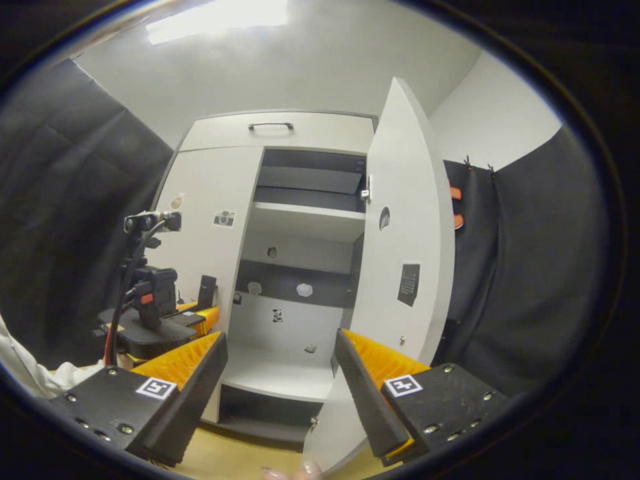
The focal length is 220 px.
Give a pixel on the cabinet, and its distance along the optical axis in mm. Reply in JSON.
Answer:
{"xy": [279, 127], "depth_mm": 460}

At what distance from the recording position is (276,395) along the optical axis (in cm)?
30.8

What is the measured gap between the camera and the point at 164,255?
370 millimetres

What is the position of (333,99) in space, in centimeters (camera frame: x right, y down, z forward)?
(14.6, -106.0, 113.6)

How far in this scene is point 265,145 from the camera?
0.442m

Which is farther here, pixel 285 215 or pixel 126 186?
pixel 126 186

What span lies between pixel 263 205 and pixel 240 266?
361 mm

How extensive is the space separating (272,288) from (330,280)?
0.187 m

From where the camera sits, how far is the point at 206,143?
450 millimetres

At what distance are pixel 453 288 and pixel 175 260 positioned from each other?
2.976 feet

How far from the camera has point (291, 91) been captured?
3.540 ft

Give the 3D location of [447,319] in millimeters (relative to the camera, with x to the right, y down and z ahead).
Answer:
(516, 334, 675)

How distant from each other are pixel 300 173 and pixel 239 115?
26.9cm

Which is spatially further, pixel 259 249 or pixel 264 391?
pixel 259 249

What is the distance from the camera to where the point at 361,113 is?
47.4 centimetres

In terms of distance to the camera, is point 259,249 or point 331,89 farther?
point 331,89

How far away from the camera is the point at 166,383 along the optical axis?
5.3cm

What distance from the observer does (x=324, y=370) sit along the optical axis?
493mm
